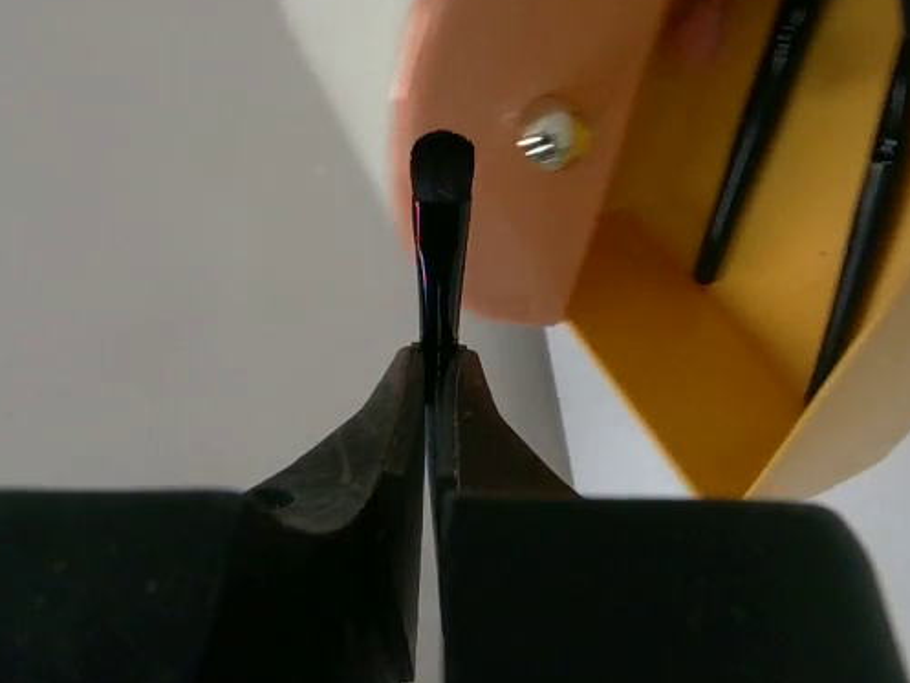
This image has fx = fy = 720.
How far should the jaws open to grab the silver knob located at column 548, row 140?
Answer:
2.0 cm
I'd like the distance from the camera to the thin black brush located at column 438, row 249.
Answer:
12.7 cm
quick check: the yellow drawer located at column 691, row 345 or the silver knob located at column 548, row 140 closer to cam?
Answer:
The silver knob
